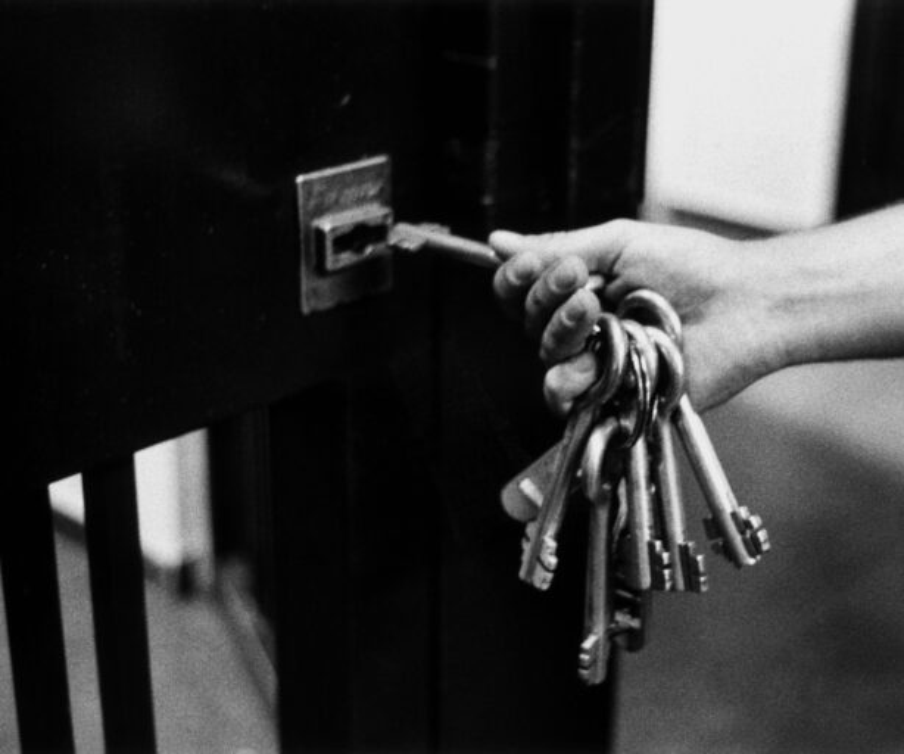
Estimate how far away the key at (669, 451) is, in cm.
53.5
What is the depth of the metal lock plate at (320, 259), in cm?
64.6
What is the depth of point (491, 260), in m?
0.62
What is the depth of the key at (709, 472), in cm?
54.0
